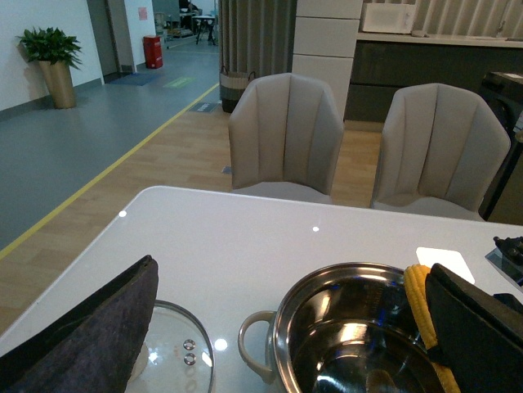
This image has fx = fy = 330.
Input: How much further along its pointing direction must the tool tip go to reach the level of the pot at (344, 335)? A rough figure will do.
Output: About 0.20 m.
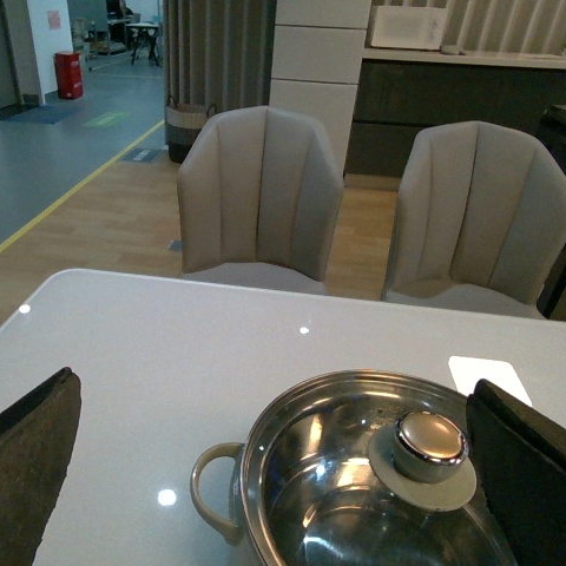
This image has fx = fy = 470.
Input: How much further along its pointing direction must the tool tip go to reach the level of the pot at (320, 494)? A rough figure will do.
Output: About 0.19 m.
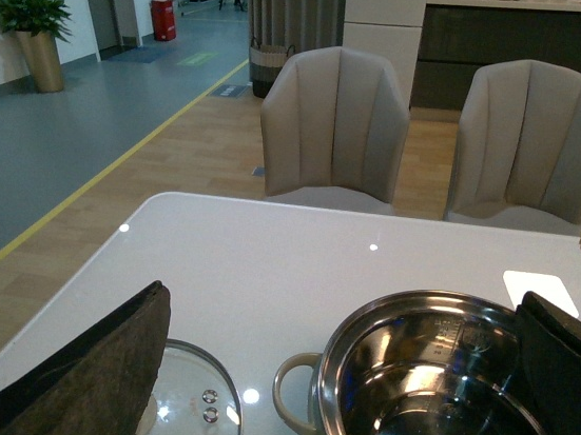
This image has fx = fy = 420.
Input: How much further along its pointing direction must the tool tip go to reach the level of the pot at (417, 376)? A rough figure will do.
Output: About 0.20 m.
